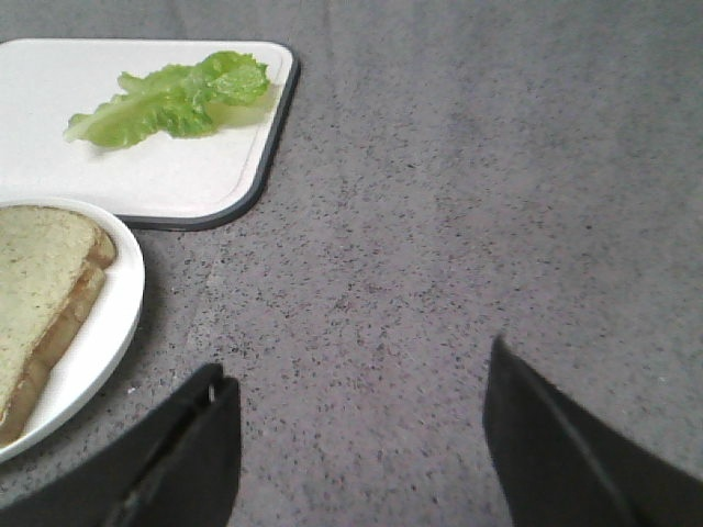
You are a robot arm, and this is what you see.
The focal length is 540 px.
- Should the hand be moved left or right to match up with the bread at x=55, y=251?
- left
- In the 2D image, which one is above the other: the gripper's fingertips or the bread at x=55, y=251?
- the bread at x=55, y=251
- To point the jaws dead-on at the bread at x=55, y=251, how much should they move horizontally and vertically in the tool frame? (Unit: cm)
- 17.3 cm left, 4.0 cm down
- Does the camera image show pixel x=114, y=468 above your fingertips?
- no
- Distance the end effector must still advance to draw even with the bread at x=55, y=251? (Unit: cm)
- 19.5 cm
